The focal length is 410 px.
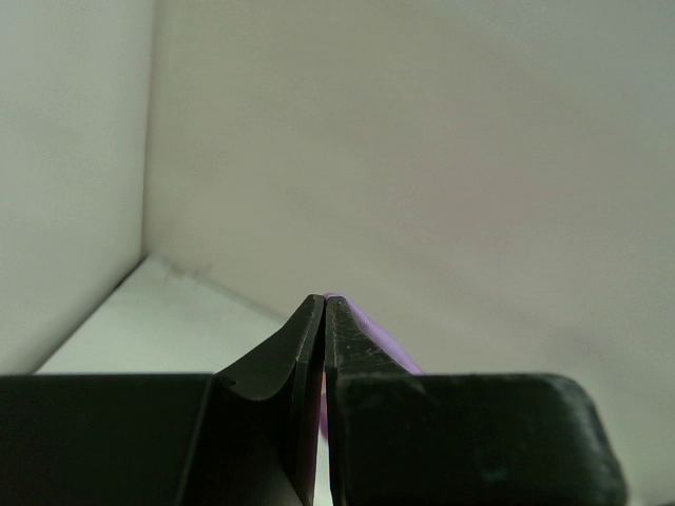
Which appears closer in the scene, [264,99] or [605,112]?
[605,112]

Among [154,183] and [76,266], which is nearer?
[76,266]

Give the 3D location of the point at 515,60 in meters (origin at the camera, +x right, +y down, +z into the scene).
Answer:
(0.174, -0.198, 0.408)

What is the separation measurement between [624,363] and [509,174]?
1.211 ft

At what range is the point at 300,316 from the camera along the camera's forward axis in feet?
0.389

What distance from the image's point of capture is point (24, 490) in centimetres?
2.9

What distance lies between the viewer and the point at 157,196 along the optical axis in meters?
0.642

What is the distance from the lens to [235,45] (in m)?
0.469

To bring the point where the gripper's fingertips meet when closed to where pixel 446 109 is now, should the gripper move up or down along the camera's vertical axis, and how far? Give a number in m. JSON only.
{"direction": "up", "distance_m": 0.182}

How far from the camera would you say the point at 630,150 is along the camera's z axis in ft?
1.418

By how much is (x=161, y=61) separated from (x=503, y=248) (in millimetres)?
492

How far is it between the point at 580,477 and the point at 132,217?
2.328ft

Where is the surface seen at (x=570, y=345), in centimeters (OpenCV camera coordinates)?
(34.8, 13.1, 62.1)

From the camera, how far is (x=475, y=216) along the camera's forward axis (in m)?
0.528

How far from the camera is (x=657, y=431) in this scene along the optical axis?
0.692 m

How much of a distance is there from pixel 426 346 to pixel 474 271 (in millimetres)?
183

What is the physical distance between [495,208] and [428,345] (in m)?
0.284

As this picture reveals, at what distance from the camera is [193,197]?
0.625 metres

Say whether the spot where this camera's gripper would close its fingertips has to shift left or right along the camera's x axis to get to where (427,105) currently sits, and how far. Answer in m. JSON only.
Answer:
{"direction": "right", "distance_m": 0.103}

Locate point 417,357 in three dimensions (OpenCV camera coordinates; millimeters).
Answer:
(135, 174, 726)

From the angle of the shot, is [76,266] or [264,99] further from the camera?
[76,266]

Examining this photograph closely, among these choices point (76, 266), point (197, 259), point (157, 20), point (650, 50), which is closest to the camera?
point (650, 50)

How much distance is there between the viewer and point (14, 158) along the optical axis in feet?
1.189

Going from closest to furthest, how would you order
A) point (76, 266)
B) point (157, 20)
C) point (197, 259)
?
point (157, 20)
point (76, 266)
point (197, 259)

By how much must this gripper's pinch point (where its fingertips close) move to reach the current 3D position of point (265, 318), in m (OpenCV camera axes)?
(-0.133, 0.094, 0.613)

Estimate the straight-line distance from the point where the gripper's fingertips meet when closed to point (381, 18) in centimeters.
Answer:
37.6

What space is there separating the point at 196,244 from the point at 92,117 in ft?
0.934
